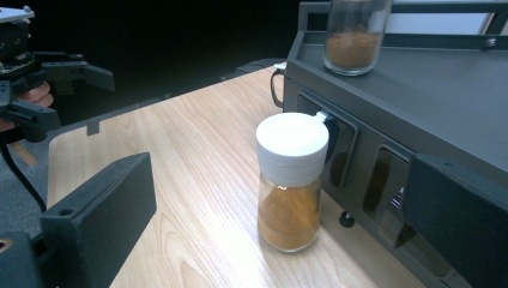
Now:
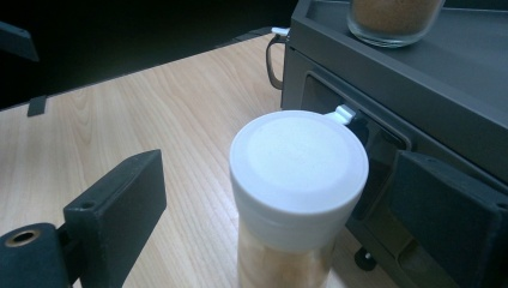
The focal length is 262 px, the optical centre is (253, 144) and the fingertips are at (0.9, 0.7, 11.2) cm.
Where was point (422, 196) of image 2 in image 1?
[359, 127]
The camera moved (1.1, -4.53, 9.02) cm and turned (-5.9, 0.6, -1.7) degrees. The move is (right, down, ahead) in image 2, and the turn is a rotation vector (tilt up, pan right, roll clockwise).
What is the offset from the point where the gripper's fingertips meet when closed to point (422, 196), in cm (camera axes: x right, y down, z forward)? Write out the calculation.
In image 1: (359, 127)
Lens distortion: small
Without the rotation = (359, 127) rotated by (5.9, -0.6, 1.7) degrees = (358, 103)
Parallax in y = 103 − 196 = -93 px
Pixels from centre = 103 − 144 = -41 px
Depth = (focal length × move down − pixels from centre × move ahead) / parallax = (262 × (-4.53) − (-41) × 9.02) / (-93) = (-1186.86 − (-369.82)) / (-93) = -817.04 / (-93) = 8.8 cm
Right of the camera = (x − centre x) × depth / focal length = (422 − 253) × 8.8 / 262 = 5.7 cm
Down from the camera = (y − centre y) × depth / focal length = (196 − 144) × 8.8 / 262 = 1.7 cm
From the fingertips = (right, down, depth) − fingertips = (5.7, 1.7, 8.8) − (0.9, 0.7, 11.2) = (4.8, 1.0, -2.4) cm
Between the fingers? maybe
